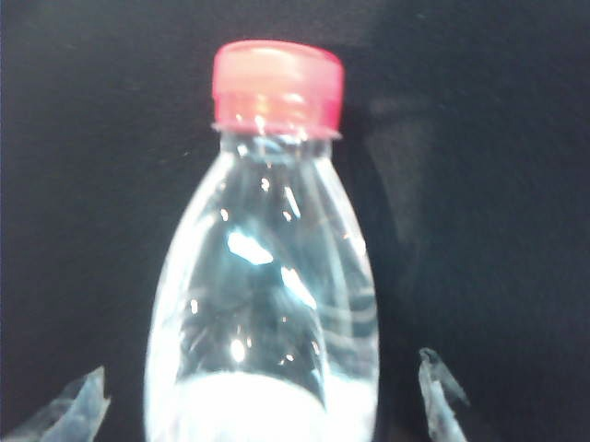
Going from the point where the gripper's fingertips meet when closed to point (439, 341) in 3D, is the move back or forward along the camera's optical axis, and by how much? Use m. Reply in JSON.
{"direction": "forward", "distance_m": 0.039}

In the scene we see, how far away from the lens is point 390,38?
4.91 inches

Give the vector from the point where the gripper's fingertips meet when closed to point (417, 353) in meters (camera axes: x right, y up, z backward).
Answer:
(0.047, -0.006, -0.041)

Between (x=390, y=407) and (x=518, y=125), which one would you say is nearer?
(x=518, y=125)

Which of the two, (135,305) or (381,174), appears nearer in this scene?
(381,174)

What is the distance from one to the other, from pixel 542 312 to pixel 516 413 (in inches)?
1.35

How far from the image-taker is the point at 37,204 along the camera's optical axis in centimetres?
18.6

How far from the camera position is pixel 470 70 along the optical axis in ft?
0.39

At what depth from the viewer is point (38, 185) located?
0.18 m

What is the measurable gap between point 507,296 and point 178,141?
4.83 inches

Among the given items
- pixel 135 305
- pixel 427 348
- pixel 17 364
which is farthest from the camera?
pixel 17 364

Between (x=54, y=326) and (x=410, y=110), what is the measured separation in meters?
0.18

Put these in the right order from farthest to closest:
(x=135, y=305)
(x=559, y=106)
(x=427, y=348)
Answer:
(x=135, y=305) > (x=427, y=348) > (x=559, y=106)

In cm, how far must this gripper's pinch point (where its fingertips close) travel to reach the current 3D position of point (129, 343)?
10.8

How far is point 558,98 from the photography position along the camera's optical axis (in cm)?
11.3

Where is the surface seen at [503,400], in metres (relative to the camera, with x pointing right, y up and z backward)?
(0.063, -0.056, -0.131)

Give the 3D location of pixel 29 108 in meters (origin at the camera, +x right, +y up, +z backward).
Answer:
(-0.115, 0.047, -0.179)

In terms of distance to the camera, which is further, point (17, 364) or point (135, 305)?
point (17, 364)

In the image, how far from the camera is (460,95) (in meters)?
0.12

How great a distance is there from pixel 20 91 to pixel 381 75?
0.15 m

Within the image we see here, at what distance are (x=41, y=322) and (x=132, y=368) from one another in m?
0.05

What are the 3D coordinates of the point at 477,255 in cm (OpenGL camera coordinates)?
(5.3, -1.1, -12.6)

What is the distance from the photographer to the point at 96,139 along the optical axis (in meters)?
0.17

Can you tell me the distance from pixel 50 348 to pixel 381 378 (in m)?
0.16

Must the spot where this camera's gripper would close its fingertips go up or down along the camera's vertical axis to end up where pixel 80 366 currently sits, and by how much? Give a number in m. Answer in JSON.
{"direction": "down", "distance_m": 0.031}

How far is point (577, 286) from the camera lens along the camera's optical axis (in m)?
0.12

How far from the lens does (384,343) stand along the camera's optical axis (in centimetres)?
14.0
